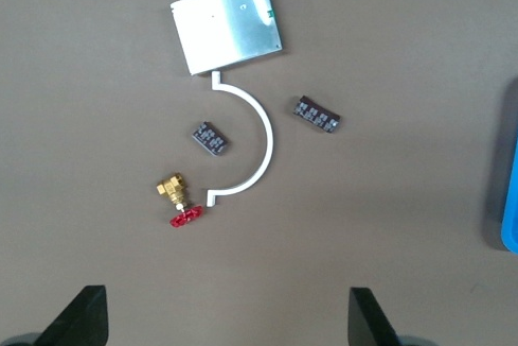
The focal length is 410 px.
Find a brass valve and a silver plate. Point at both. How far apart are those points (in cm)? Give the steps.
Brass valve: pixel (178, 201), depth ≈ 61.2 cm
Silver plate: pixel (227, 22), depth ≈ 55.2 cm
Difference across the image ≈ 25.8 cm
Depth difference = 61.2 − 55.2 = 6.0 cm
Distance = √(difference across the image² + depth difference²) = √(25.8² + 6.0²) = 26.5 cm
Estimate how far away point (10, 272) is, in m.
0.67
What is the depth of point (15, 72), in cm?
61.5
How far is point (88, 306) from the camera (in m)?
0.13
